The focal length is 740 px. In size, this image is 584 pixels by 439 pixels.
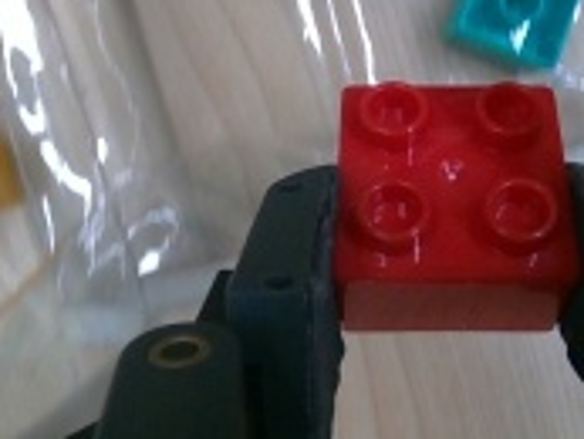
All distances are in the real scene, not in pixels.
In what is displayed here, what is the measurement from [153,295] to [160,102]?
0.057 meters

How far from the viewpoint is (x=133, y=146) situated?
0.725ft

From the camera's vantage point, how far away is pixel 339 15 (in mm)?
219

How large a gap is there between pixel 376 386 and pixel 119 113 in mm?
114

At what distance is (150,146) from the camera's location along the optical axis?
0.726ft

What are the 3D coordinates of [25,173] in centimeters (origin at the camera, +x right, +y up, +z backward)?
(-7.5, 1.4, -22.1)

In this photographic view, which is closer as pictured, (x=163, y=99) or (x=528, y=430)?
(x=163, y=99)

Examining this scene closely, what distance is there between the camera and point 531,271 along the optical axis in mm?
84

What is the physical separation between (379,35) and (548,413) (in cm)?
13.6

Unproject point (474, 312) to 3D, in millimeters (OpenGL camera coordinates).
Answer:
(22, -11, -89)

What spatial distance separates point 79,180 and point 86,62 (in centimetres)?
3.4

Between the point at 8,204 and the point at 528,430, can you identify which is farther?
the point at 528,430

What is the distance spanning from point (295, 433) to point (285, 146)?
0.159 metres

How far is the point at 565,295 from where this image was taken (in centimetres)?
8.5

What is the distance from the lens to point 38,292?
22.5 cm

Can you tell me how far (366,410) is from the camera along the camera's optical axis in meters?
0.236

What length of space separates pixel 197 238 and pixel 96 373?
50 mm

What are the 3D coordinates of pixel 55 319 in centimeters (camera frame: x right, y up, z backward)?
(-6.7, -2.8, -22.7)

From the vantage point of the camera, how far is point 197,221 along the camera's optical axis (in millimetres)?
225

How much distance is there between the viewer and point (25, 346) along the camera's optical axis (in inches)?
8.95
